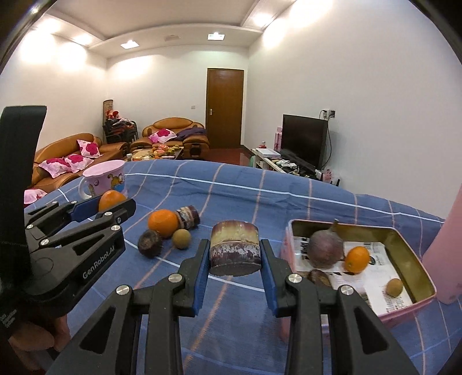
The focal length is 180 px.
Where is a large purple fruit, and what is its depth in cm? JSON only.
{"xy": [325, 250], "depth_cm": 18.3}
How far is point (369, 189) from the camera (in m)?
0.999
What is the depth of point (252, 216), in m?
0.293
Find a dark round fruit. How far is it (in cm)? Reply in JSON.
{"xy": [150, 243], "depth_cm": 20.5}
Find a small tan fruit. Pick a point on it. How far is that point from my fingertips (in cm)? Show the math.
Where the fingertips would meet: at (234, 247), depth ≈ 12.9 cm
Small tan fruit: at (182, 238), depth ≈ 22.5 cm
Forward = object depth - fingertip depth = 22.5 - 12.9 = 9.6 cm
Right of the fingertips ≈ -6.8 cm
Down from the fingertips ≈ 1.7 cm
Straight-line distance = √(forward² + right² + down²) = √(9.6² + (-6.8)² + 1.7²) = 11.9 cm
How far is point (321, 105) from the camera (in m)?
1.425
